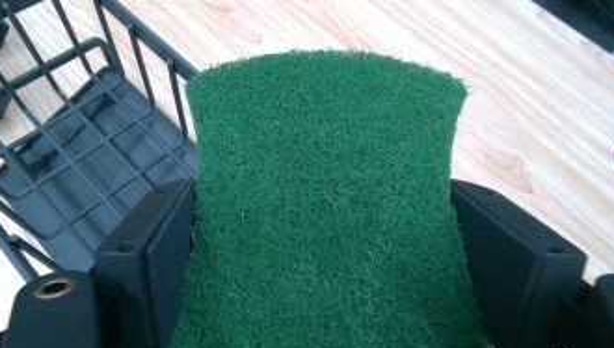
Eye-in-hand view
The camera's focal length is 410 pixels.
[request] How far off is the table at (533, 90) from whoever took this picture? (Unit: cm)
[reply] 33
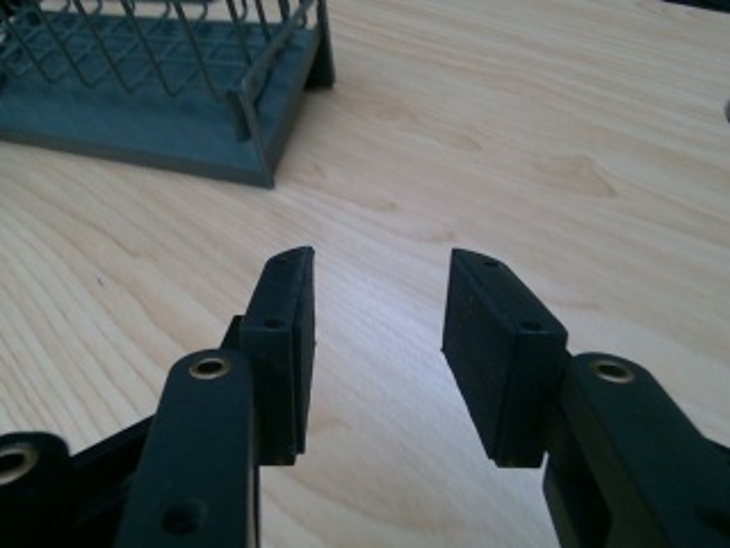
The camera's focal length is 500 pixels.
[request] How far off is the surface at (338, 275) from whoever took this picture? (Unit: cm)
[reply] 22
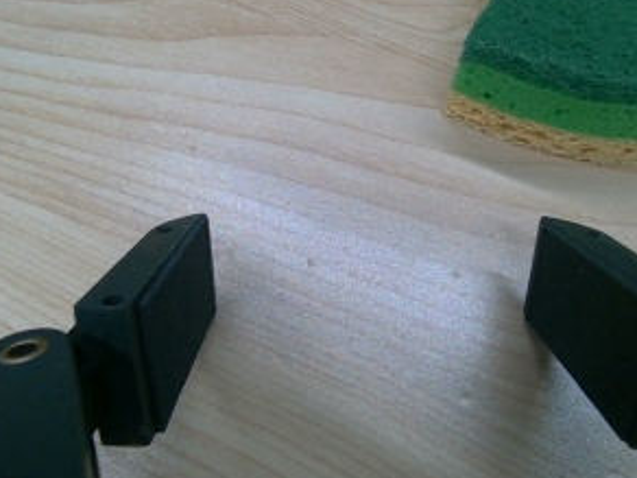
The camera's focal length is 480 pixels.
[request] How far off is the surface at (459, 20) from whoever took this picture? (Unit: cm)
[reply] 15
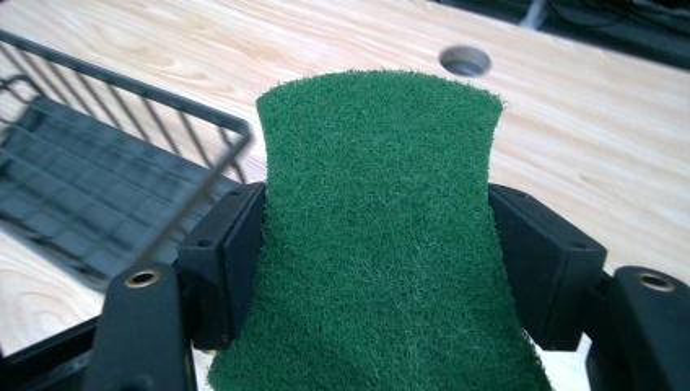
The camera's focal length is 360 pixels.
[request] How far off is the surface at (140, 36) from whoever took this picture? (Unit: cm)
[reply] 39
